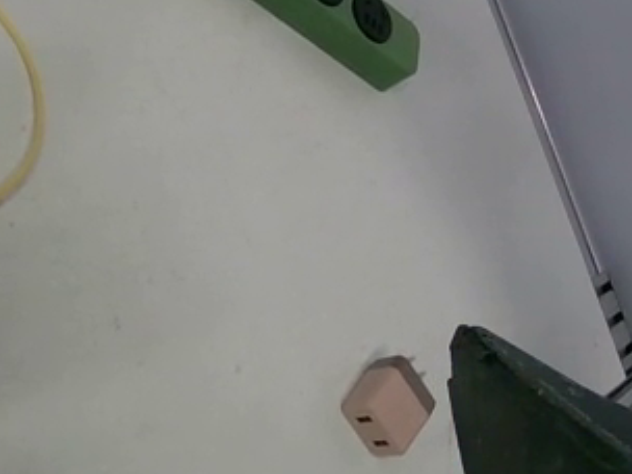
camera depth of the spot at pixel (179, 262): 42.2 cm.
depth order the spot at pixel (223, 360) vs the spot at pixel (462, 213) - farther: The spot at pixel (462, 213).
the spot at pixel (156, 75) ↔ the spot at pixel (420, 138) distance: 23.0 cm.
the spot at pixel (420, 138) vs the spot at pixel (156, 75) nearer: The spot at pixel (156, 75).
